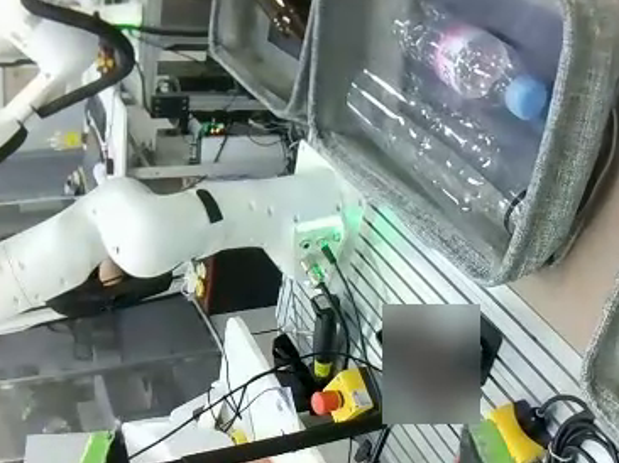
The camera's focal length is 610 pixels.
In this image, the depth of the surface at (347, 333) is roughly 1028 millimeters.
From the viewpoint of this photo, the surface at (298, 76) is 647 millimeters away.
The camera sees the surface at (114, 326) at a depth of 3700 millimeters.
